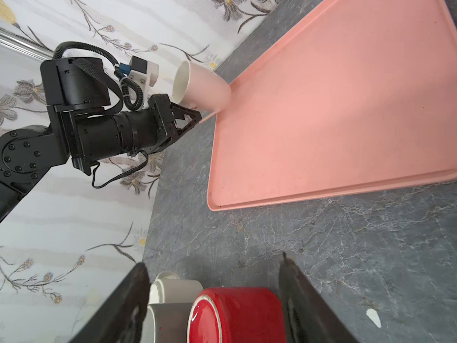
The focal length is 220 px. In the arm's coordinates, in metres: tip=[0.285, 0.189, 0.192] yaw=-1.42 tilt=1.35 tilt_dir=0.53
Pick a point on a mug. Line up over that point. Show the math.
Mug: at (200, 90)
Spot straight below the gripper: (413, 298)
Offset right in the picture ≈ -0.144 m
Offset up in the picture ≈ 0.315 m
Picture right, in the arm's axes = (cos(yaw), sin(yaw)) = (cos(-1.42), sin(-1.42)) = (0.150, -0.989)
Picture up, in the arm's axes = (-sin(yaw), cos(yaw)) = (0.989, 0.150)
Move = offset right × picture right + offset up × picture up = -0.144 × (0.150, -0.989) + 0.315 × (0.989, 0.150) = (0.290, 0.190) m
Target = tip + move = (0.285, 0.189) + (0.290, 0.190) = (0.575, 0.379) m
Distance to move = √(0.290² + 0.190²) = 0.347 m
Already lined up (within 0.02 m)? 0.347 ≥ 0.02, so no
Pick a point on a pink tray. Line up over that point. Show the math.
Pink tray: at (358, 110)
Spot straight below the gripper: (413, 298)
Offset right in the picture ≈ 0.031 m (as if seen from straight overhead; perspective puts the point's pixel left of the landing spot)
Offset up in the picture ≈ 0.161 m
Picture right, in the arm's axes = (cos(yaw), sin(yaw)) = (cos(-1.42), sin(-1.42)) = (0.150, -0.989)
Picture up, in the arm's axes = (-sin(yaw), cos(yaw)) = (0.989, 0.150)
Move = offset right × picture right + offset up × picture up = 0.031 × (0.150, -0.989) + 0.161 × (0.989, 0.150) = (0.164, -0.007) m
Target = tip + move = (0.285, 0.189) + (0.164, -0.007) = (0.449, 0.182) m
Distance to move = √(0.164² + (-0.007)²) = 0.164 m
Already lined up (within 0.02 m)? 0.164 ≥ 0.02, so no
